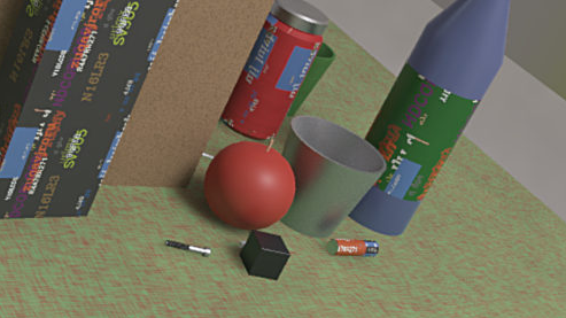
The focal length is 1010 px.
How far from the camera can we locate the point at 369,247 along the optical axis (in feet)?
2.858

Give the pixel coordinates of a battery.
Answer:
(353,247)

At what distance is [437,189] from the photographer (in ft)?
3.628

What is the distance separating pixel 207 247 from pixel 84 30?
0.205m

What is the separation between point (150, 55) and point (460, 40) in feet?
1.006

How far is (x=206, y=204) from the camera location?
32.78 inches

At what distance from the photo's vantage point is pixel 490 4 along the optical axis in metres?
0.866

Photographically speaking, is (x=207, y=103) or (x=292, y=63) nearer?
(x=207, y=103)

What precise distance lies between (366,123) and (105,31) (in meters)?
0.595

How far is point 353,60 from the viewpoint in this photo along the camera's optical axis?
4.609ft

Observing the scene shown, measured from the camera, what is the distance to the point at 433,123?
35.07 inches

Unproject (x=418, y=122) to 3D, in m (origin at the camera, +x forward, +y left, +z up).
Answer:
(0.893, -0.119, 0.032)

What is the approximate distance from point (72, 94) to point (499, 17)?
396mm

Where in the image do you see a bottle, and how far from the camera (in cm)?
[443,85], 87.8 cm

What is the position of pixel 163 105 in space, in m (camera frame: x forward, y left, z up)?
(0.773, 0.092, 0.042)

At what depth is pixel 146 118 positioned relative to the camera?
0.771 meters

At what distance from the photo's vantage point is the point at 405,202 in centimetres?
92.7

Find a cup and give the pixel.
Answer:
(324, 177)

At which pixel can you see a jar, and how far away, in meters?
(274, 68), 0.960 meters
